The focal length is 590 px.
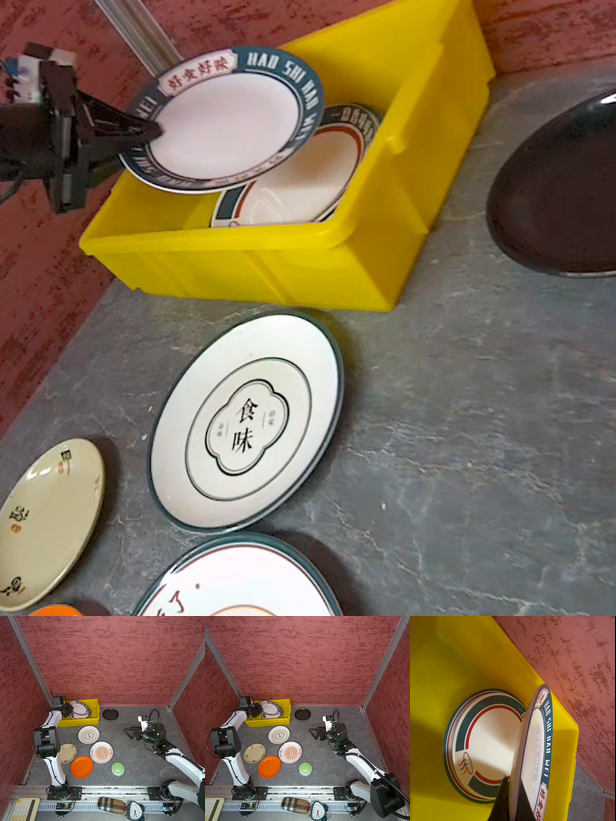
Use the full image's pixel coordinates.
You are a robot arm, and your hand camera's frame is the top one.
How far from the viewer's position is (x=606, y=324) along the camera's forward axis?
1.189 feet

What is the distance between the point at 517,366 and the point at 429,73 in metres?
0.195

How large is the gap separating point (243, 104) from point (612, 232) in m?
0.312

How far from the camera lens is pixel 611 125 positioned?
0.431m

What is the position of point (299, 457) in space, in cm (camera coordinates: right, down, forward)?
(-0.9, 9.5, 40.1)

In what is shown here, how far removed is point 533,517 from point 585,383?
7.6cm

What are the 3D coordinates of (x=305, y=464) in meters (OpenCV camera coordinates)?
(-0.005, 0.096, 0.387)

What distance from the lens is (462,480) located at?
34.8cm

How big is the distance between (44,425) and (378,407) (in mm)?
412

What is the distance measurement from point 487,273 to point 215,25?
0.483 m

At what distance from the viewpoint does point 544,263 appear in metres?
0.387

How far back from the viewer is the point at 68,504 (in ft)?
1.675

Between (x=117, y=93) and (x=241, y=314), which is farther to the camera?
(x=117, y=93)

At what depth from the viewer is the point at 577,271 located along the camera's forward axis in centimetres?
37.0

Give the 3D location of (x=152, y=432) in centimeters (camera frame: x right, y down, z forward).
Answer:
(-13.5, 10.0, 48.5)

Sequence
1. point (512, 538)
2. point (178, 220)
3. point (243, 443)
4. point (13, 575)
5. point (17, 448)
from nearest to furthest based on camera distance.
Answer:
point (512, 538)
point (243, 443)
point (13, 575)
point (17, 448)
point (178, 220)

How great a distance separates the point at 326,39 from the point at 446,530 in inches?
16.51

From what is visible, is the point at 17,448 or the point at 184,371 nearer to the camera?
the point at 184,371

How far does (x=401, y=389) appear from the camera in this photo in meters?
0.406

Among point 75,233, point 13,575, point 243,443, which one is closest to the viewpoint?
point 243,443

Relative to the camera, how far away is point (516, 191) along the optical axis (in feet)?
1.427

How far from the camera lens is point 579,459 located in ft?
1.064
